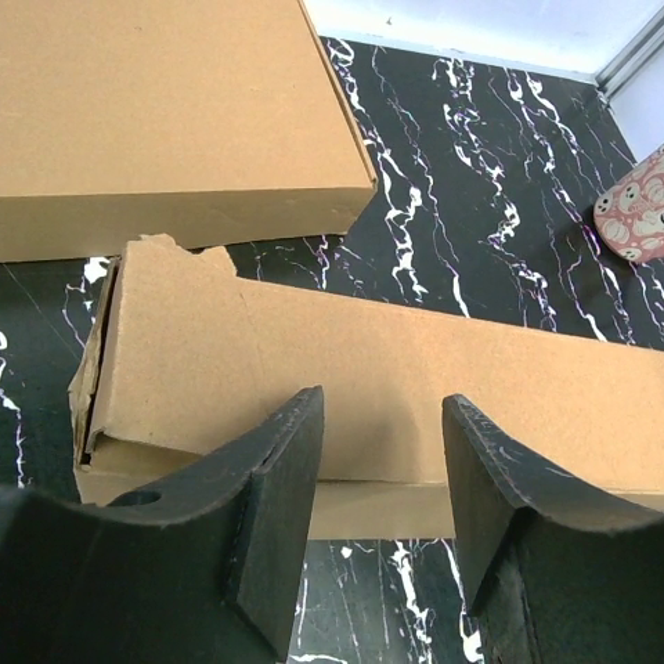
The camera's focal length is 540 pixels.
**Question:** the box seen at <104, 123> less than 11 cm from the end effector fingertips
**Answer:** no

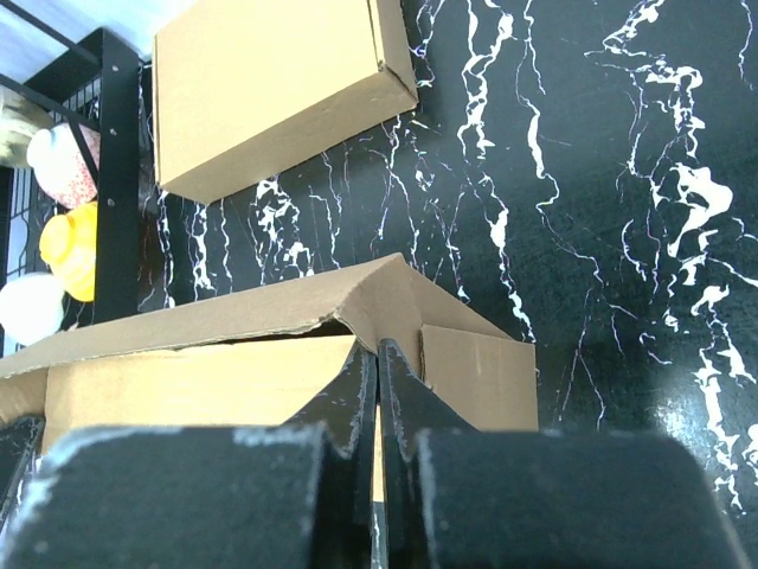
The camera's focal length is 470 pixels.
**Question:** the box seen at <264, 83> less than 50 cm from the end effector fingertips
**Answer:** yes

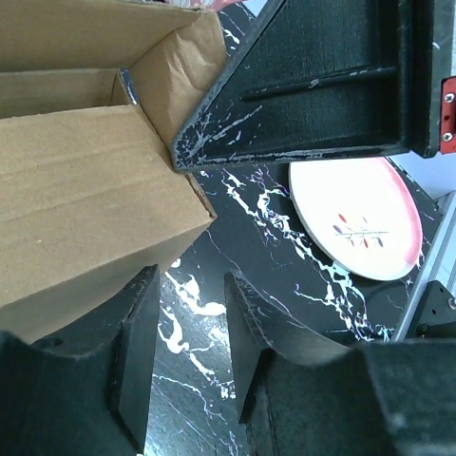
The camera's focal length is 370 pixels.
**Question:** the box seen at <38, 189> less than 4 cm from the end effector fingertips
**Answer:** no

